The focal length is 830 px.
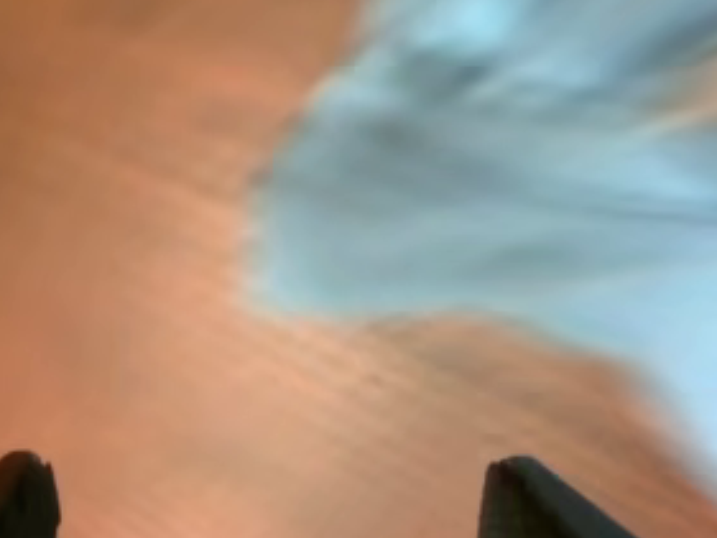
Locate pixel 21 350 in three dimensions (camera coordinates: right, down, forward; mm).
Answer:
(-107, 26, 256)

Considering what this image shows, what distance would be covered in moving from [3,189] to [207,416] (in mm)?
90

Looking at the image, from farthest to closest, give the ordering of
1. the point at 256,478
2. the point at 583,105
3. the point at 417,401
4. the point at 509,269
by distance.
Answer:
the point at 256,478 > the point at 417,401 > the point at 509,269 > the point at 583,105

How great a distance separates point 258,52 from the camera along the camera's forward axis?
7.56 inches

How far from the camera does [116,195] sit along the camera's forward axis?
22.1cm

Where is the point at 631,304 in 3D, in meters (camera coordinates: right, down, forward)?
(0.060, 0.007, 0.192)

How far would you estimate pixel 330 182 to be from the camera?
20.1 cm

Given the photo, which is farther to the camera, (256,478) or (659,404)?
(256,478)

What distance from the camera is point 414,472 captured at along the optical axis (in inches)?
9.03

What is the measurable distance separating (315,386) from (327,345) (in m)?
0.014

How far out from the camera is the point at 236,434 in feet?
0.797

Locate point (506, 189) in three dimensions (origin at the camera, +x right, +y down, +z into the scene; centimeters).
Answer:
(3.2, -1.8, 18.9)

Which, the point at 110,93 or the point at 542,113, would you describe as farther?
the point at 110,93

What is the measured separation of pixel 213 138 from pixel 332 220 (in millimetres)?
37

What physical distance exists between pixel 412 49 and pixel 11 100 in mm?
114

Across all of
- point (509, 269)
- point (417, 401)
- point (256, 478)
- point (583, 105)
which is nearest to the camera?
point (583, 105)

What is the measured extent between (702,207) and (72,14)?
0.155 metres

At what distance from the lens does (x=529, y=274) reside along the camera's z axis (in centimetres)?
19.6

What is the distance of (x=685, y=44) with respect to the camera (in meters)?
0.166

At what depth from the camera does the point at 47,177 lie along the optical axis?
225 millimetres

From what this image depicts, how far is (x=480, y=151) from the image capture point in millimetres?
187
